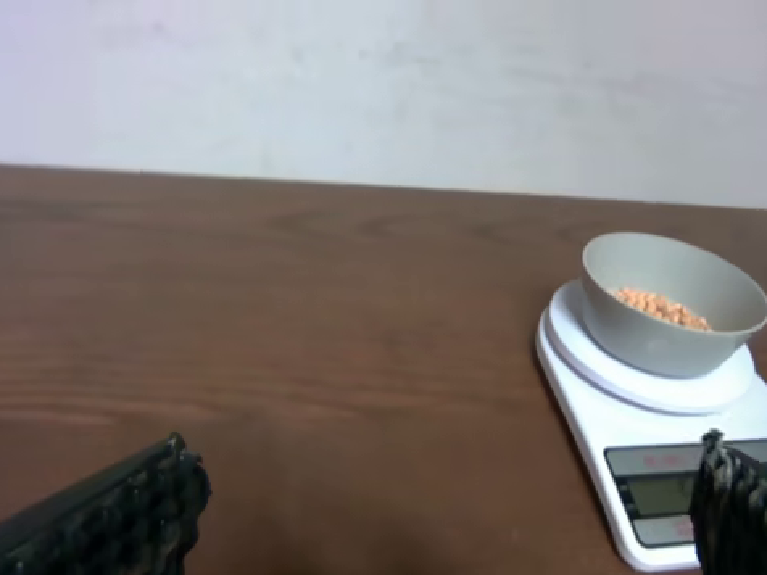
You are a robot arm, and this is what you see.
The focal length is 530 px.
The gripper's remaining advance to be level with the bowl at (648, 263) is 28.7 cm.
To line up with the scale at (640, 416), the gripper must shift right.
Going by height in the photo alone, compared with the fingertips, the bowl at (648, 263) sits higher.
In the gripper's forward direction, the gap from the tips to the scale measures 17.6 cm.
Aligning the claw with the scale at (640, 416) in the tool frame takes 11.3 cm right and 13.3 cm down.
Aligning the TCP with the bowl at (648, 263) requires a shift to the right.
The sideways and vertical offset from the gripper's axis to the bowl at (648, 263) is 14.6 cm right and 8.1 cm down.
